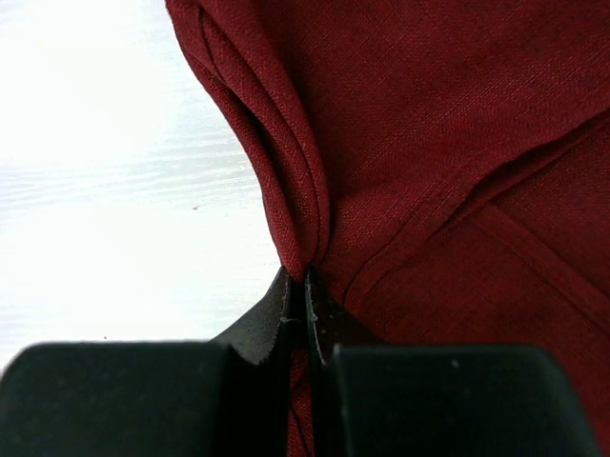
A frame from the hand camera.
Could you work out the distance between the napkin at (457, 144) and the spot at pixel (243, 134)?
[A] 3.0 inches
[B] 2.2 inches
A
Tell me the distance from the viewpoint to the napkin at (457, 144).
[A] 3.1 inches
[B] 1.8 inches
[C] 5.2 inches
C
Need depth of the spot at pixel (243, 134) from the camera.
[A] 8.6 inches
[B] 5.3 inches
B
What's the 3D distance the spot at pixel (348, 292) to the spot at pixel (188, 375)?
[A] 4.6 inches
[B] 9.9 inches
A
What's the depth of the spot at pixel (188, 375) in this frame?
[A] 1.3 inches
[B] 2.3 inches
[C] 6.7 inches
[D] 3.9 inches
A
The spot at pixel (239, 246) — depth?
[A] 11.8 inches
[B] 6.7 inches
B
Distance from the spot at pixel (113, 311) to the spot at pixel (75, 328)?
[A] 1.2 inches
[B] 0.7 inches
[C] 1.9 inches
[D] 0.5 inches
A
